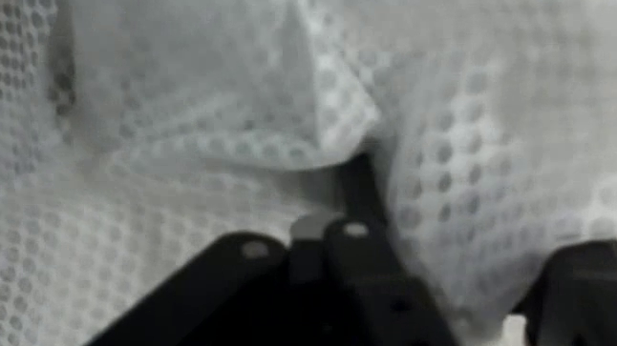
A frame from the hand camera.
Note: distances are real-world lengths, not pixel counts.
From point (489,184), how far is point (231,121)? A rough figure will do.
6 cm
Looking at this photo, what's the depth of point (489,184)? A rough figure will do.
13 cm
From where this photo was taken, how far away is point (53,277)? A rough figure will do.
19 cm
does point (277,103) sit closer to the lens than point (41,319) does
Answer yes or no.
yes
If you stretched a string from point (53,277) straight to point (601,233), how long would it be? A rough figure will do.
14 cm
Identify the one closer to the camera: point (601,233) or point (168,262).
point (601,233)
